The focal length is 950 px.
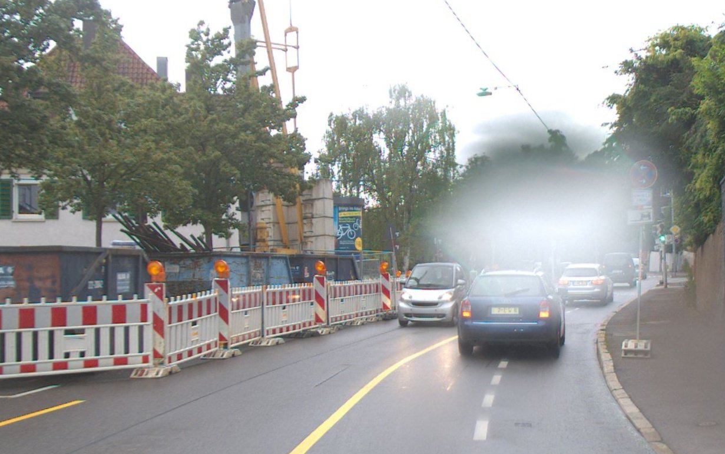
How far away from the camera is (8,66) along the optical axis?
14.0m

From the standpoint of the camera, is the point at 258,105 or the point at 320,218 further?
the point at 320,218

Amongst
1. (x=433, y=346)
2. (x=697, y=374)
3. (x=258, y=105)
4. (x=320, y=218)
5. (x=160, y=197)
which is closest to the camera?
(x=697, y=374)

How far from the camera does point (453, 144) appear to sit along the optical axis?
2239 inches

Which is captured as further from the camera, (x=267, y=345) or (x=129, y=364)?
(x=267, y=345)

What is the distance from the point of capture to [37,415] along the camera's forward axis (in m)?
10.2

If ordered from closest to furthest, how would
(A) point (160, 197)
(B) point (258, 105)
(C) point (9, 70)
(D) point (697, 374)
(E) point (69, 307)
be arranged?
(D) point (697, 374)
(E) point (69, 307)
(C) point (9, 70)
(A) point (160, 197)
(B) point (258, 105)

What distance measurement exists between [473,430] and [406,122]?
1911 inches

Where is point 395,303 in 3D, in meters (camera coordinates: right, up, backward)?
(0.99, -2.20, -28.70)

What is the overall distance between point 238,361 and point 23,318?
4356mm

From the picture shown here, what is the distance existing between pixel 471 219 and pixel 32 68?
3943cm

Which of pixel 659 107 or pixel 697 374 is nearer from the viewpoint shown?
pixel 697 374

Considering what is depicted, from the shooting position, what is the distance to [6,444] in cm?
842

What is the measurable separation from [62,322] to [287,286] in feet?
30.0

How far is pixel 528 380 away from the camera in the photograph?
1278 cm

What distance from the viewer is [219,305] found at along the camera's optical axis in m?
16.0

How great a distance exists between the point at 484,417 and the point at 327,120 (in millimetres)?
50969

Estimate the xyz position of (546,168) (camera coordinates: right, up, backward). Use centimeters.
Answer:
(1498, 451, -7693)

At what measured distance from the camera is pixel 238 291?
16.9 m

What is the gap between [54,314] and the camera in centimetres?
1282

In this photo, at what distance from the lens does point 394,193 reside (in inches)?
2152

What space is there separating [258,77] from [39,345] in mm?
14479

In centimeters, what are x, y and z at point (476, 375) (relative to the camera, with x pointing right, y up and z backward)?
(158, -197, -1306)
